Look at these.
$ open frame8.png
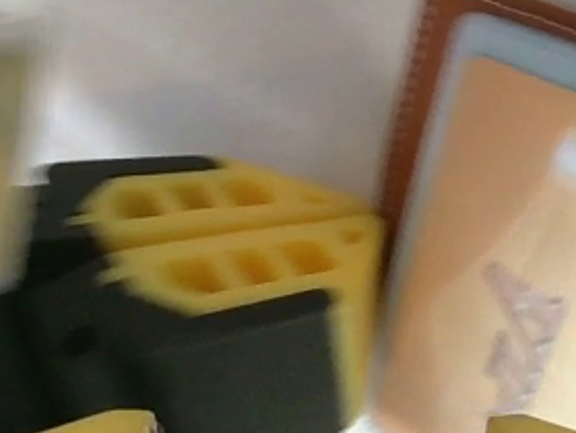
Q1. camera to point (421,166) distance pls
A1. 0.161 meters

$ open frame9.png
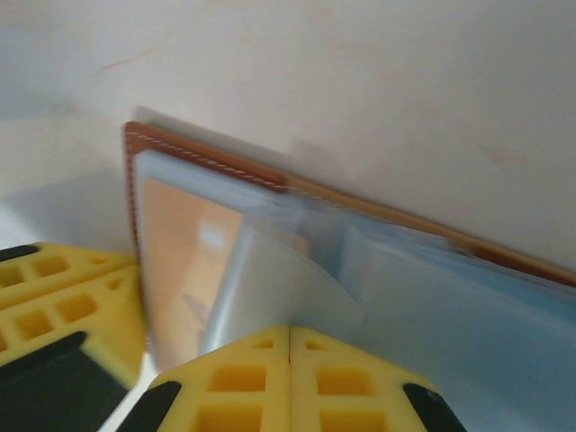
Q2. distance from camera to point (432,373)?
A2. 0.082 meters

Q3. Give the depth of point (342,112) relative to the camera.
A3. 0.078 meters

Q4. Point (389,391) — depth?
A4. 0.061 meters

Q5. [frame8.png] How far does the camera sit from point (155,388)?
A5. 0.130 meters

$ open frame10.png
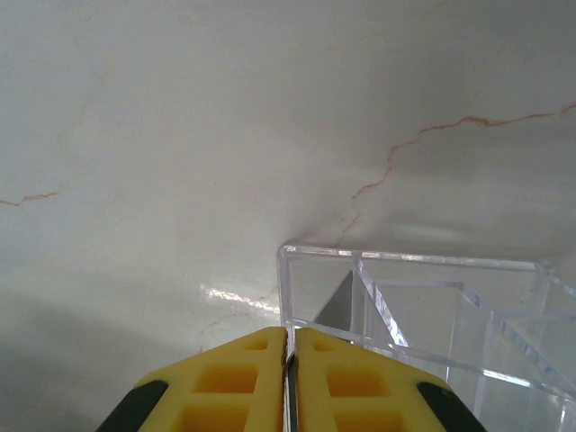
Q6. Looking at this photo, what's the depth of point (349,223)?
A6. 0.134 meters

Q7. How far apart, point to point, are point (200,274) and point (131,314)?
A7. 0.056 meters

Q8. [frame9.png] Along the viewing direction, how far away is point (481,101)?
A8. 0.064 meters

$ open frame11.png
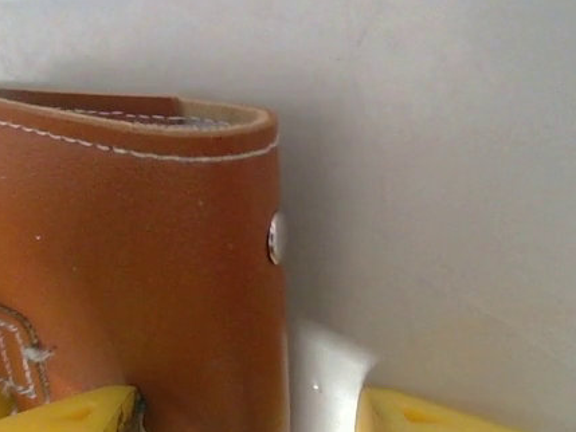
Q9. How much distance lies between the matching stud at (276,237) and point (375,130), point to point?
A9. 0.021 meters

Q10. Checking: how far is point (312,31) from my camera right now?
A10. 0.074 meters

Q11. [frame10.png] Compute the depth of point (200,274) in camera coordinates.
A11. 0.164 meters

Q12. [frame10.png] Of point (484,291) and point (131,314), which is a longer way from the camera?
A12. point (131,314)

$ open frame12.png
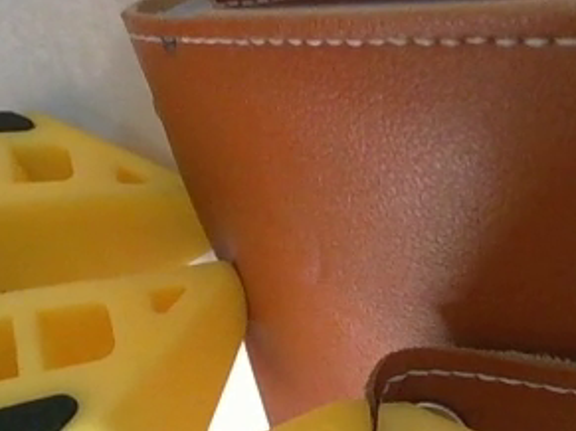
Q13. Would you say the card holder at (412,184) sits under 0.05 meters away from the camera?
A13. no

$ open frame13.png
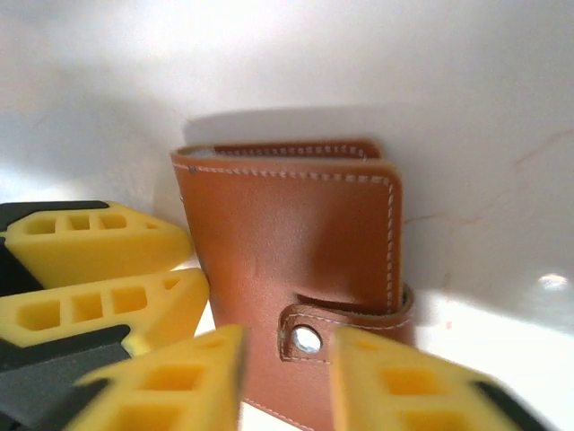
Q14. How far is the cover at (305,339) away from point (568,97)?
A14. 0.086 meters

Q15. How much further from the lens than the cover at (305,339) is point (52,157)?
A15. 0.082 meters

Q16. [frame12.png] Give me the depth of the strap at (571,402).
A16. 0.085 meters

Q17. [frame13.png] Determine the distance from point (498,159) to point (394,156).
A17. 0.024 meters

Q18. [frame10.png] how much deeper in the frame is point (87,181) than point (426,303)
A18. 0.033 meters

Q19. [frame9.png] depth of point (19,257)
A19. 0.124 meters

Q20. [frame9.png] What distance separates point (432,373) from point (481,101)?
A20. 0.061 meters

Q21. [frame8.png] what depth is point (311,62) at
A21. 0.184 meters

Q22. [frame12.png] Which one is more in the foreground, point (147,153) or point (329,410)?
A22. point (329,410)

